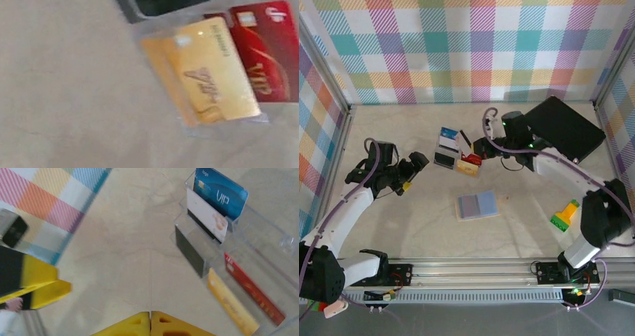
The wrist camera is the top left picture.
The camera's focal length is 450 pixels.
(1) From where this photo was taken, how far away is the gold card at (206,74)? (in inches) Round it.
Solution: 12
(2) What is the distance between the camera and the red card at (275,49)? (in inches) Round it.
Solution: 11
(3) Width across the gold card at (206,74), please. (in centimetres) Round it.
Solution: 5
